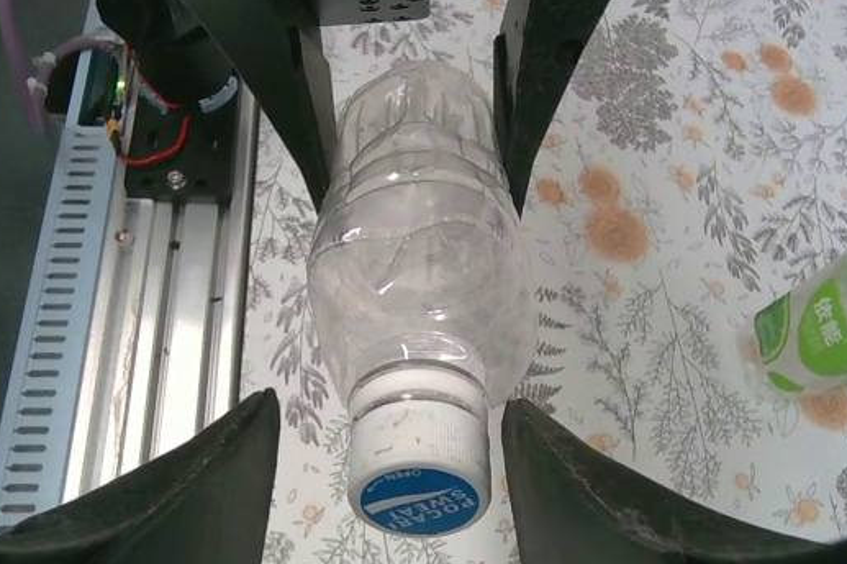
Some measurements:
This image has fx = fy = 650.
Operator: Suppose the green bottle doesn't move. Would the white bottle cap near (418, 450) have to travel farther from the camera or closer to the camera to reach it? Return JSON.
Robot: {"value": "farther"}
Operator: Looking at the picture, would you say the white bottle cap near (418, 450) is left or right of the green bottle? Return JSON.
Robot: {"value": "left"}
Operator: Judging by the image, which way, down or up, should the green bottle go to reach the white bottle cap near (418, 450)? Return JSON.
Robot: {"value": "down"}
